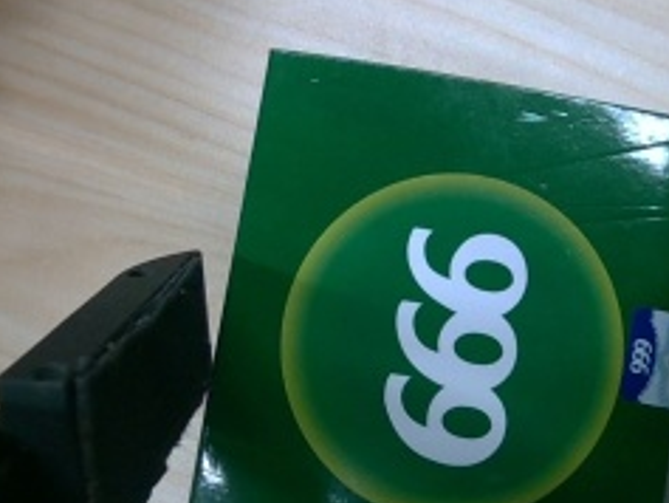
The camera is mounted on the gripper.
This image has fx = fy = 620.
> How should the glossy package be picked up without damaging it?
Grip it gently by its opposite sides so the carton doesn't get crushed or dented.
> camera to the spot at (503, 481) distance pls
[centimeters]
9.3 cm
> Give me the depth of the spot at (326, 83). [centimeters]
9.9 cm
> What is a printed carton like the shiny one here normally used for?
Packaging and holding a product
> Report the point-to-point distance between the green box at (447, 340) and the spot at (503, 481). [centimeters]
2.4 cm
> Estimate how far from the lens the green box at (447, 340) is. [centimeters]
9.5 cm
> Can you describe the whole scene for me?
A glossy green box lies on a pale surface with a wood-grain pattern, showing large white digits inside a yellow-edged circle. A small blue and white label is partly visible at the right edge. A dark, blocky piece, likely part of the gripper, reaches in from the lower left.
